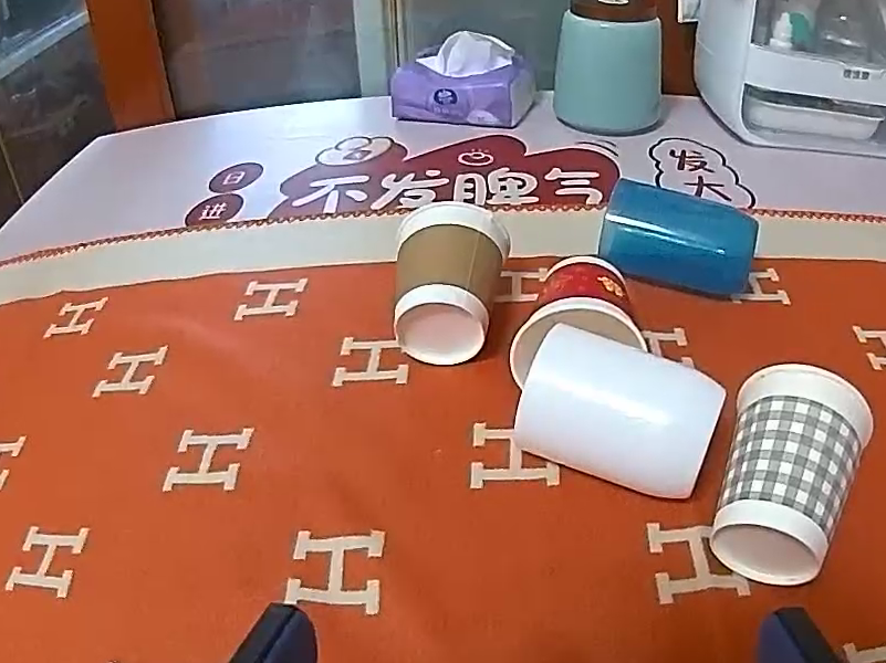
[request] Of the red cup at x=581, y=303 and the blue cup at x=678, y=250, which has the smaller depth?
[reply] red cup
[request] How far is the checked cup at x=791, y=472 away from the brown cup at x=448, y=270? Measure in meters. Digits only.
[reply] 0.219
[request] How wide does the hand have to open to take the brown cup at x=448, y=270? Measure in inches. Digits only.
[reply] 2.4
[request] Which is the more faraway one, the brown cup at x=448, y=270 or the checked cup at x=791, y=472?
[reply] brown cup
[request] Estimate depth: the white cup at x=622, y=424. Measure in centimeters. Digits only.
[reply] 32.6
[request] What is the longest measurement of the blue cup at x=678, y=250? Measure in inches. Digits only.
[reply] 4.1
